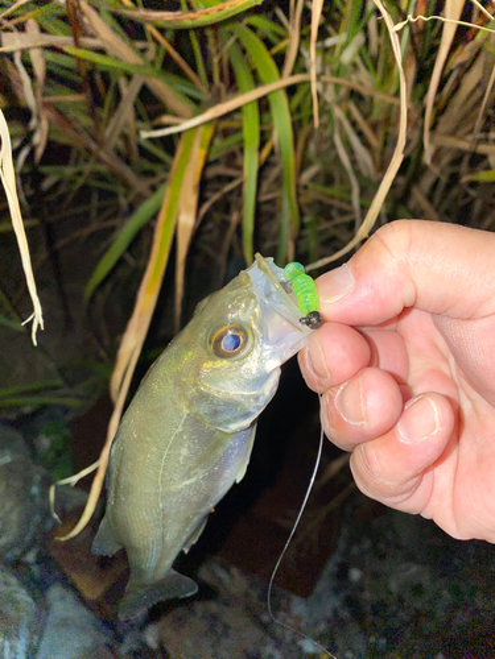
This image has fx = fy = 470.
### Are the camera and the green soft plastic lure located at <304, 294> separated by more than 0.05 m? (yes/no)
Yes

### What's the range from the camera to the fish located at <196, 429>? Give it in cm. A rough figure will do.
About 14 cm.

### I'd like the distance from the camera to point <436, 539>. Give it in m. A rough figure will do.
That's 0.19 m.

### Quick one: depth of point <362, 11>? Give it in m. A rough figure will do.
I'd say 0.17 m.

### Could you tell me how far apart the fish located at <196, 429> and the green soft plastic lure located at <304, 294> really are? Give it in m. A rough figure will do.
Around 0.05 m, point to point.

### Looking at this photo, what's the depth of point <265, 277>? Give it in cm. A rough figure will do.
I'd say 12 cm.

